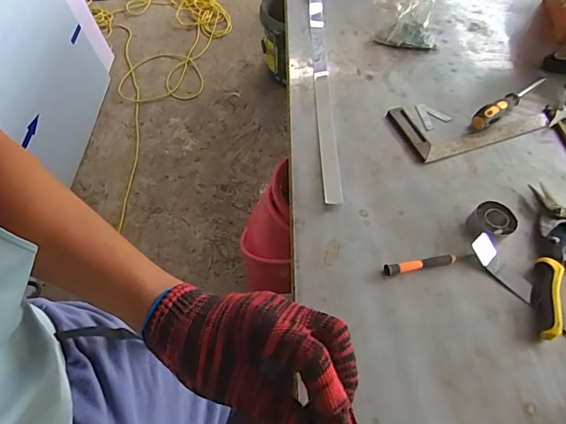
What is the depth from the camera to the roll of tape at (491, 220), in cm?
60.0
